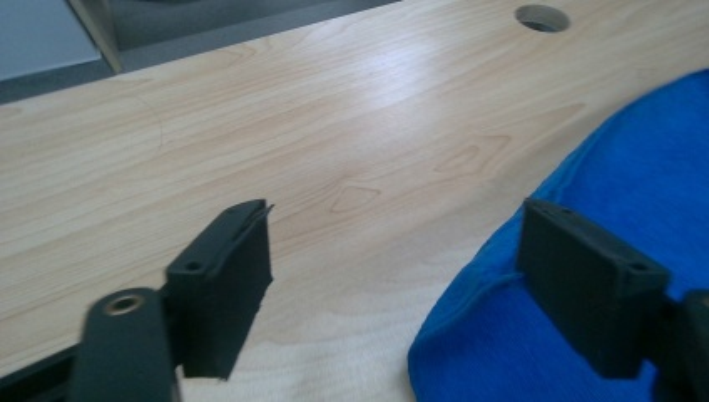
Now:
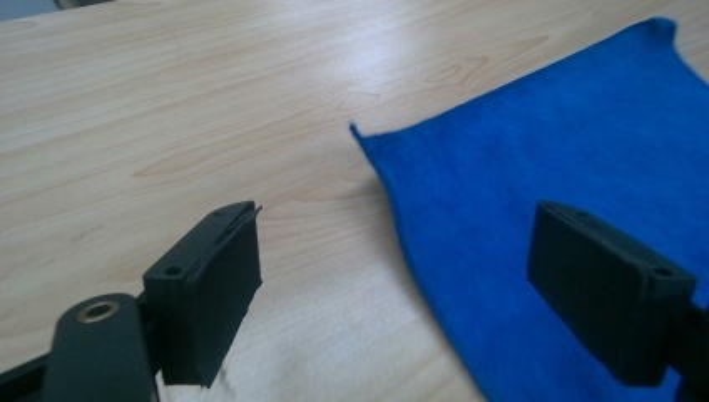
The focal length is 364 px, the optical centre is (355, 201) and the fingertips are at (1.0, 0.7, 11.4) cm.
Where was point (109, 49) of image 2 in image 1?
[89, 138]
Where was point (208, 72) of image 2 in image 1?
[190, 164]
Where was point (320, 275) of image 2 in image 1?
out of view
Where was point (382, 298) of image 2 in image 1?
out of view
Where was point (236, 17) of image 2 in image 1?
[229, 93]
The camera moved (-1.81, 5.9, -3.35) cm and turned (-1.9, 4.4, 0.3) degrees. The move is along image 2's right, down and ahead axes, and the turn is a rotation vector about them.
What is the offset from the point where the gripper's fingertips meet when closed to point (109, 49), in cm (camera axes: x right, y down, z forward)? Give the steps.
Match in image 1: (89, 138)
Lens distortion: small
With the camera's turn undone = (89, 138) rotated by (1.9, -4.4, -0.3) degrees = (41, 123)
Disparity in y = 123 − 49 = 74 px
Pixels from centre = 123 − 201 = -78 px
Depth = (focal length × move down − pixels from centre × move ahead) ÷ disparity = (364 × 5.9 − (-78) × (-3.35)) ÷ 74 = (2147.6 − 261.3) ÷ 74 = 1886.3 ÷ 74 = 25.5 cm
Right of the camera ≈ -17.4 cm
Down from the camera ≈ -10.7 cm
From the fingertips = (right, down, depth) − fingertips = (-17.4, -10.7, 25.5) − (1.0, 0.7, 11.4) = (-18.4, -11.4, 14.1) cm
Is that point where the fingertips would close? no
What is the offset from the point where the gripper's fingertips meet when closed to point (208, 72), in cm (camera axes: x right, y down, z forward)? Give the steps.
Match in image 1: (190, 164)
Lens distortion: small
With the camera's turn undone = (190, 164) rotated by (1.9, -4.4, -0.3) degrees = (154, 151)
Disparity in y = 151 − 72 = 79 px
Pixels from centre = 151 − 201 = -50 px
Depth = (focal length × move down − pixels from centre × move ahead) ÷ disparity = (364 × 5.9 − (-50) × (-3.35)) ÷ 79 = (2147.6 − 167.5) ÷ 79 = 1980.1 ÷ 79 = 25.1 cm
Right of the camera = (x − centre x) × depth ÷ focal length = (208 − 355) × 25.1 ÷ 364 = -10.1 cm
Down from the camera = (y − centre y) × depth ÷ focal length = (72 − 201) × 25.1 ÷ 364 = -8.9 cm
From the fingertips = (right, down, depth) − fingertips = (-10.1, -8.9, 25.1) − (1.0, 0.7, 11.4) = (-11.1, -9.6, 13.7) cm
Is that point where the fingertips would close? no
